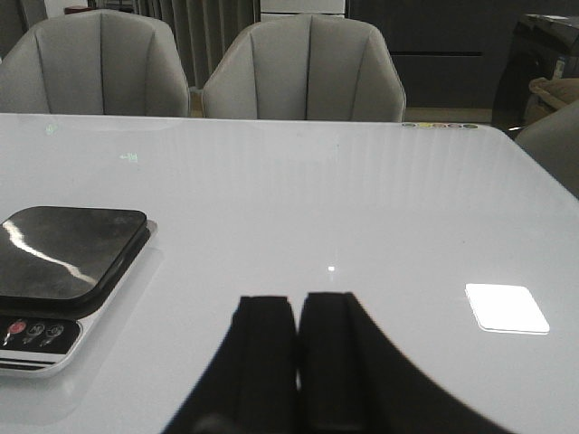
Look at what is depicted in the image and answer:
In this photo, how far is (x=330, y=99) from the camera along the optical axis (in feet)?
3.652

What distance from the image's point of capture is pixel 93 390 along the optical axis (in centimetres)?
31.0

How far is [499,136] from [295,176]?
1.289ft

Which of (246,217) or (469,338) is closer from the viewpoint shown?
(469,338)

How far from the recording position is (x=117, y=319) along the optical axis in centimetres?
37.1

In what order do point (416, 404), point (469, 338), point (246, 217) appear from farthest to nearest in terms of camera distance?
1. point (246, 217)
2. point (469, 338)
3. point (416, 404)

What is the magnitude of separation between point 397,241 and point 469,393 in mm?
193

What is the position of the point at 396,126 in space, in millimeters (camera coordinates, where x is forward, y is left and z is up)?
(831, -204, 150)

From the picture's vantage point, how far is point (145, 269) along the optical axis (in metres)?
0.432

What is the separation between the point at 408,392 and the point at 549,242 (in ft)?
1.594

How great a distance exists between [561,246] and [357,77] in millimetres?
701

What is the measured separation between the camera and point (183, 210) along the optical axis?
0.543 m

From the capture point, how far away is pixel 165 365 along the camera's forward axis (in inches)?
12.95

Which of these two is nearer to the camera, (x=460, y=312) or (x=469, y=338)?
(x=469, y=338)

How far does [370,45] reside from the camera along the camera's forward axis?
1052 millimetres

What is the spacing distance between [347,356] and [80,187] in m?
0.587

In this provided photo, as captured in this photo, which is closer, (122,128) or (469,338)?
(469,338)

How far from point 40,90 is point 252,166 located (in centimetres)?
75.6

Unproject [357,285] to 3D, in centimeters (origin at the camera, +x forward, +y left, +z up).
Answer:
(41.5, -6.6, -7.3)

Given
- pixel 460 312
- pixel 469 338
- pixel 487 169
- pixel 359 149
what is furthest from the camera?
pixel 359 149

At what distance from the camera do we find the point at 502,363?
335mm

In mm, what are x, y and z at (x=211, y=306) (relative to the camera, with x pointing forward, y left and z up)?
(386, 65, -87)

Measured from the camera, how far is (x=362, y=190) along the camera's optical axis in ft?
1.948
